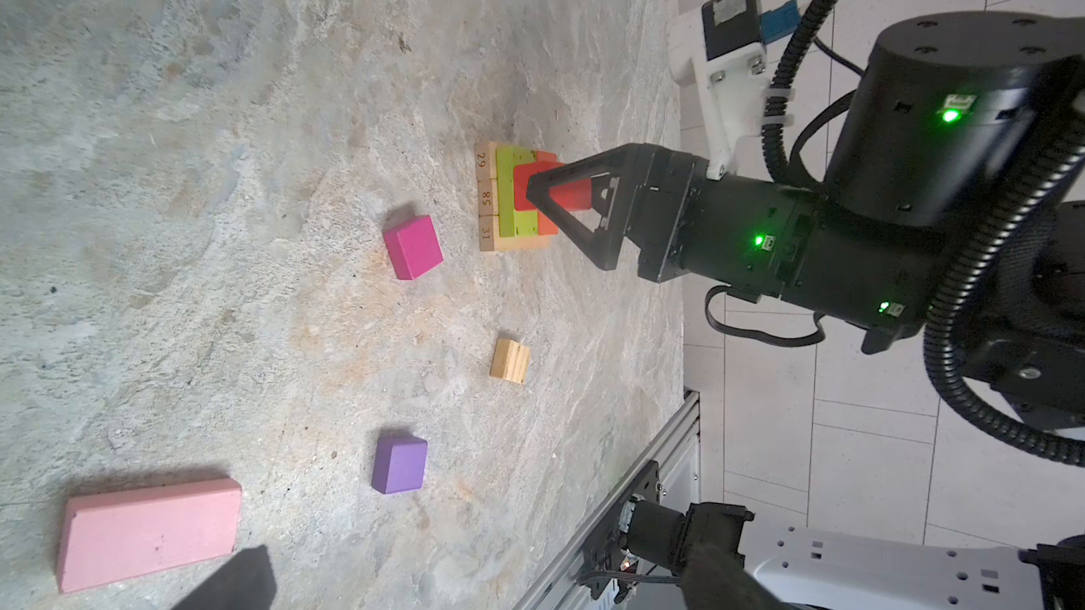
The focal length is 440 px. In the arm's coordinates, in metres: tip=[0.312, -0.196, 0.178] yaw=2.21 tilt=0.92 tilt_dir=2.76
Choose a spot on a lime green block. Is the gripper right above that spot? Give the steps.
Lime green block: at (516, 222)
Going straight down, the gripper lands at: (198, 426)
Error right in the picture ≈ 0.197 m
Error up in the picture ≈ 0.108 m
Picture right, in the arm's axes = (cos(yaw), sin(yaw)) = (cos(2.21), sin(2.21)) = (-0.597, 0.803)
Picture up, in the arm's axes = (-sin(yaw), cos(yaw)) = (-0.803, -0.597)
Move = error right * picture right + error up * picture up = 0.197 * (-0.597, 0.803) + 0.108 * (-0.803, -0.597) = (-0.204, 0.094) m
Goal = tip + move = (0.312, -0.196) + (-0.204, 0.094) = (0.108, -0.102) m
Length of the move = sqrt((-0.204)^2 + 0.094^2) = 0.225 m
Lined up (within 0.02 m)? 0.225 >= 0.02, so no
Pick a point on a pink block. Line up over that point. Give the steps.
Pink block: at (141, 531)
Going straight down, the gripper lands at: (198, 426)
Error right in the picture ≈ -0.024 m
Error up in the picture ≈ -0.033 m
Picture right, in the arm's axes = (cos(yaw), sin(yaw)) = (cos(2.21), sin(2.21)) = (-0.597, 0.803)
Picture up, in the arm's axes = (-sin(yaw), cos(yaw)) = (-0.803, -0.597)
Move = error right * picture right + error up * picture up = -0.024 * (-0.597, 0.803) + (-0.033) * (-0.803, -0.597) = (0.041, 0.000) m
Goal = tip + move = (0.312, -0.196) + (0.041, 0.000) = (0.353, -0.196) m
Length of the move = sqrt(0.041^2 + 0.000^2) = 0.041 m
Already lined up (within 0.02 m)? 0.041 >= 0.02, so no
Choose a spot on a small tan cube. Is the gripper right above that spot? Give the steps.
Small tan cube: at (512, 354)
Going straight down, the gripper lands at: (198, 426)
Error right in the picture ≈ 0.218 m
Error up in the picture ≈ 0.013 m
Picture right, in the arm's axes = (cos(yaw), sin(yaw)) = (cos(2.21), sin(2.21)) = (-0.597, 0.803)
Picture up, in the arm's axes = (-sin(yaw), cos(yaw)) = (-0.803, -0.597)
Move = error right * picture right + error up * picture up = 0.218 * (-0.597, 0.803) + 0.013 * (-0.803, -0.597) = (-0.141, 0.167) m
Goal = tip + move = (0.312, -0.196) + (-0.141, 0.167) = (0.171, -0.029) m
Length of the move = sqrt((-0.141)^2 + 0.167^2) = 0.219 m
Lined up (within 0.02 m)? 0.219 >= 0.02, so no
